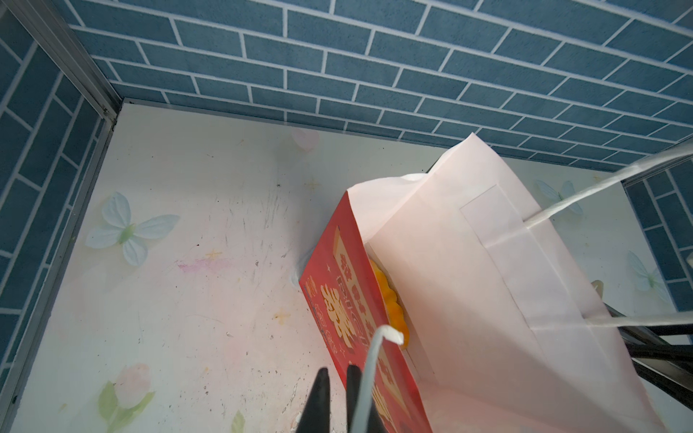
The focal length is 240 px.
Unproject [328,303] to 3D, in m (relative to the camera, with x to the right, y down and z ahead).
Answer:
(-0.009, 0.062, 0.241)

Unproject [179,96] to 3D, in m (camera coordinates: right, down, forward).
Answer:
(-0.281, -0.232, 0.433)

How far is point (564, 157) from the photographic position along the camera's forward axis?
0.590 m

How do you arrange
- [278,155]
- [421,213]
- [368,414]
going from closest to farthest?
[368,414]
[421,213]
[278,155]

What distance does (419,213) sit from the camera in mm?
214

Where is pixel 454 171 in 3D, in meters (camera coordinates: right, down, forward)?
(0.082, -0.042, 0.170)

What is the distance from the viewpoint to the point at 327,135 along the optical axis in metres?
0.487

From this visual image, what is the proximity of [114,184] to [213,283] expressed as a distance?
0.223 meters

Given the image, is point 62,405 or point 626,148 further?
point 626,148

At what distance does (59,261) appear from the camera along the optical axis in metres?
0.356

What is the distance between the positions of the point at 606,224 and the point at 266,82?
0.782 m

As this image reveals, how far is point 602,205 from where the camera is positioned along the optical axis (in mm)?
574

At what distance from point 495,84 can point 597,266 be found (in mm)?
427

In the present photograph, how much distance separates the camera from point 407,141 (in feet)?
1.726

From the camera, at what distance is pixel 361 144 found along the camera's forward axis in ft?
1.631

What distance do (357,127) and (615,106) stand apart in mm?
486

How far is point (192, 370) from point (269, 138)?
1.211 ft

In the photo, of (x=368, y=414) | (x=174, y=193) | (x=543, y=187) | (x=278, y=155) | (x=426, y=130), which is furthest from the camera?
(x=543, y=187)

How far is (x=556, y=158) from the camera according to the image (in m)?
0.593

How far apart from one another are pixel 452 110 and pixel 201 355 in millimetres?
565

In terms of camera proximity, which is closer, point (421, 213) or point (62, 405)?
point (421, 213)

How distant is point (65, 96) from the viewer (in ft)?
1.270

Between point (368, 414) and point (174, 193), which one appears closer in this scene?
point (368, 414)
